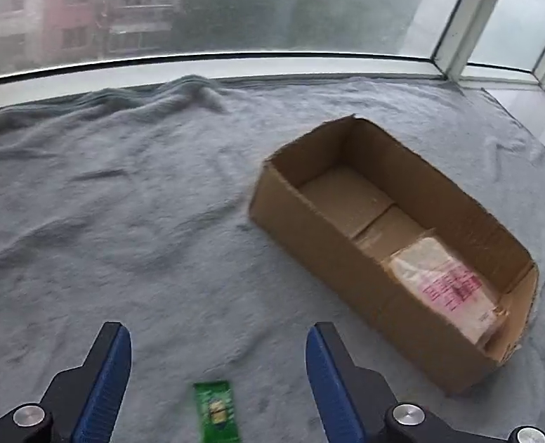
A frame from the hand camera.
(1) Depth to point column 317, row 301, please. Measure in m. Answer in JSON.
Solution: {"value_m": 0.350}
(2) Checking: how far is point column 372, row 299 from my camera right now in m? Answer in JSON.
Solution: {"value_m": 0.330}
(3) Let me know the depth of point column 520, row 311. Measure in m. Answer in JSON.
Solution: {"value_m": 0.345}
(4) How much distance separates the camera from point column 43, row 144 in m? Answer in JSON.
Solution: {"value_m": 0.375}
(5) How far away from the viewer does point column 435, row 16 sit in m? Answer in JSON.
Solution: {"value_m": 0.747}
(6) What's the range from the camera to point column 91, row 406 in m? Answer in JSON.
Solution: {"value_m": 0.074}
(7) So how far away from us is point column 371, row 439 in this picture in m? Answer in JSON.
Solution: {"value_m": 0.073}
